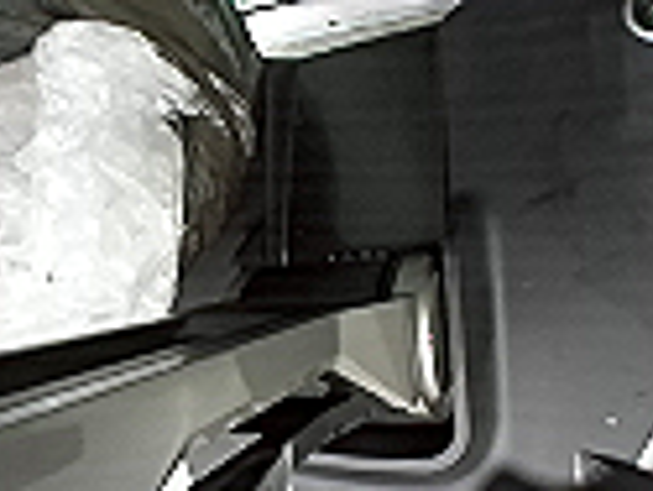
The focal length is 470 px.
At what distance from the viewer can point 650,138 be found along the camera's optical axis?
1.122ft

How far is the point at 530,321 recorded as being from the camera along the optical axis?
37.6 cm

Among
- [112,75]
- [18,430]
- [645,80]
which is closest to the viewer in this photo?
[18,430]

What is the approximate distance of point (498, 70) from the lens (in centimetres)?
38.7

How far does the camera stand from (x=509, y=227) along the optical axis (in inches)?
15.09

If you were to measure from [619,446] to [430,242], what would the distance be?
0.218 m

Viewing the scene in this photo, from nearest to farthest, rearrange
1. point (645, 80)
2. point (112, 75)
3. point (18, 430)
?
point (18, 430) → point (112, 75) → point (645, 80)

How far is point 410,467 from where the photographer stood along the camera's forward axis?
0.403 meters

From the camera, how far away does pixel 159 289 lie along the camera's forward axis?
266 millimetres

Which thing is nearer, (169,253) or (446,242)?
(169,253)

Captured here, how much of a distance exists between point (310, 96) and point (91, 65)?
0.257 m

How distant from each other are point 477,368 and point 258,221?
0.263m

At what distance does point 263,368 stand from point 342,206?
0.953 feet

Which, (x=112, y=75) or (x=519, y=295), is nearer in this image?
(x=112, y=75)

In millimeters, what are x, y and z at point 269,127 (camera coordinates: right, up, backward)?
(-59, 123, -499)

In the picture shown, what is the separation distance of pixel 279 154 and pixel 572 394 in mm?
351

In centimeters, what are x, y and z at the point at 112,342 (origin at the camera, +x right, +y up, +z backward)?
(-8.1, -3.7, -18.8)

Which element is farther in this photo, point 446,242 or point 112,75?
point 446,242

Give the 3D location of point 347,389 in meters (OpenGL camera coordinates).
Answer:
(0.012, -0.079, -0.260)

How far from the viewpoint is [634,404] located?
1.135 ft

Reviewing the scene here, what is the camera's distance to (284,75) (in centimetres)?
49.1

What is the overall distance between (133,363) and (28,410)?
3.8 centimetres

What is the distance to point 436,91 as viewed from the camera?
0.409 m
